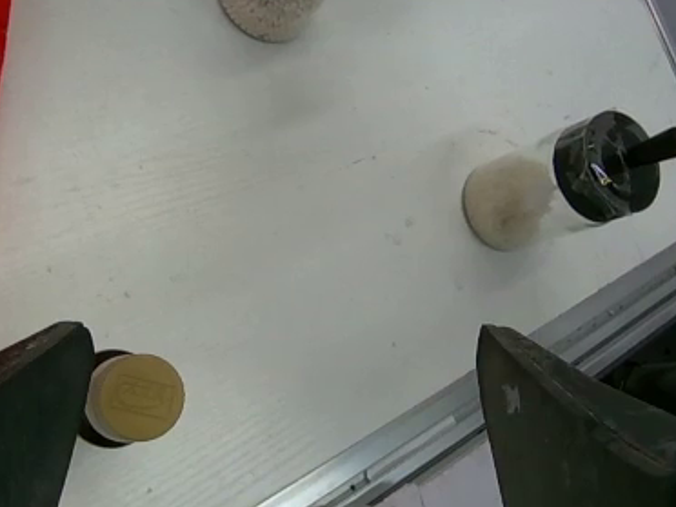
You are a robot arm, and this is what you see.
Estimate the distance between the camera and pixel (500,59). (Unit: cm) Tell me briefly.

Roughly 54 centimetres.

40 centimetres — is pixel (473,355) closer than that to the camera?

no

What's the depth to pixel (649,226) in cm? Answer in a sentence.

I'd say 58 centimetres.

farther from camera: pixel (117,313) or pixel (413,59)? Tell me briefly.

Farther: pixel (413,59)

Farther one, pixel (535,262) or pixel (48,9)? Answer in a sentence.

That would be pixel (535,262).

